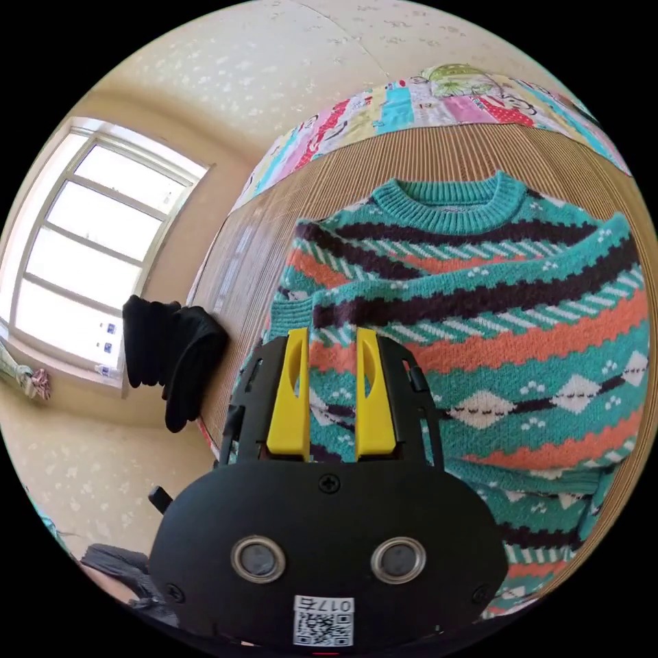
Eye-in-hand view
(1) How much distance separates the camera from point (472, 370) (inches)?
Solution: Its depth is about 4.7 inches.
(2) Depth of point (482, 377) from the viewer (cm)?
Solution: Its depth is about 11.4 centimeters.
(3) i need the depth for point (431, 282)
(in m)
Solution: 0.150 meters.
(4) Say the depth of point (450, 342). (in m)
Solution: It's about 0.135 meters away.
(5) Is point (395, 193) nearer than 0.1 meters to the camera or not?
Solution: Nope
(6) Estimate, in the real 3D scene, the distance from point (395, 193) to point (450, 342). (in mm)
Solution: They're about 188 millimeters apart.
